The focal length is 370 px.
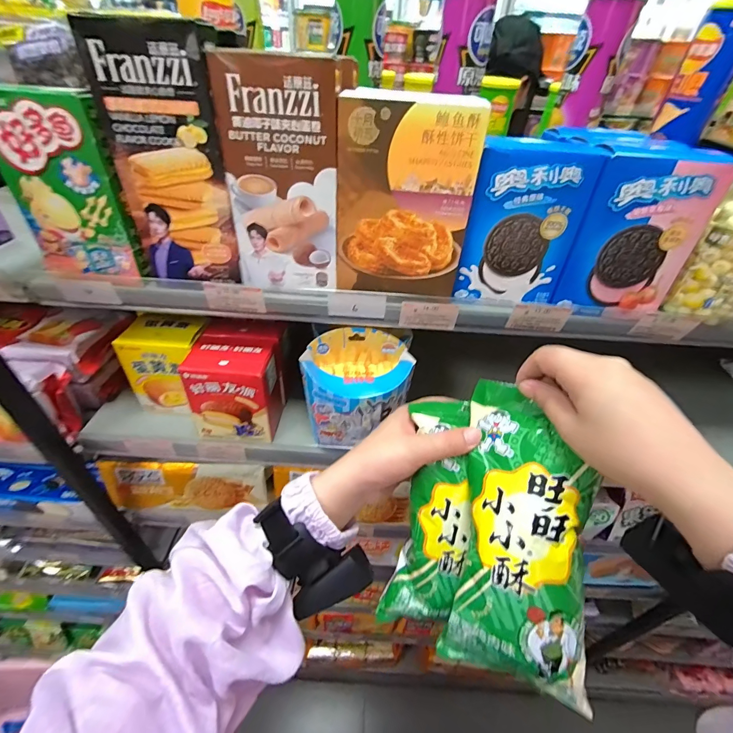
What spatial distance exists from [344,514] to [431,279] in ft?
0.725

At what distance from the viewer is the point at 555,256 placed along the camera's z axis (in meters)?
0.338

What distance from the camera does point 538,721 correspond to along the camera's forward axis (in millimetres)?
1180

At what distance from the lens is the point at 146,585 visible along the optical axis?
10.58 inches

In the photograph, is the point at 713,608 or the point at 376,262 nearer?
the point at 713,608

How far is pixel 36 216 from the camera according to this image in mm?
329

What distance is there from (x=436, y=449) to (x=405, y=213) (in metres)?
0.196

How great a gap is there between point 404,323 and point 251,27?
501mm

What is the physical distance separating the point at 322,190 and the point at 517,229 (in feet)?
0.560

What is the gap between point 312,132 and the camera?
0.928 feet

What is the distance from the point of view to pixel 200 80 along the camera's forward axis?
0.871 feet

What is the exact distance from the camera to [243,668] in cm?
24.7

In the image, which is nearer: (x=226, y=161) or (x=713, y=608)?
(x=713, y=608)

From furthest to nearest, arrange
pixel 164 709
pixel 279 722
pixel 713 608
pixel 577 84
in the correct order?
1. pixel 279 722
2. pixel 577 84
3. pixel 164 709
4. pixel 713 608

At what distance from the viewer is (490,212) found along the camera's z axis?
0.317 meters

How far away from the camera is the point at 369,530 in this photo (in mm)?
547

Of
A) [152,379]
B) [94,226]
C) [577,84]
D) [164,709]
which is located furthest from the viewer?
[577,84]

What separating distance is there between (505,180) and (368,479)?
10.29 inches

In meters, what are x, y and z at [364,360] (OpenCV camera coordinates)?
(-0.002, -0.007, 0.415)

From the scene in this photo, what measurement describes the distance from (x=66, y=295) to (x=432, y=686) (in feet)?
5.661

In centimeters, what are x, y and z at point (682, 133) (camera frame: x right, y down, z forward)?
(46.0, -33.9, 54.3)

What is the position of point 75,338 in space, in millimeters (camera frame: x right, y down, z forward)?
(-346, -34, 444)
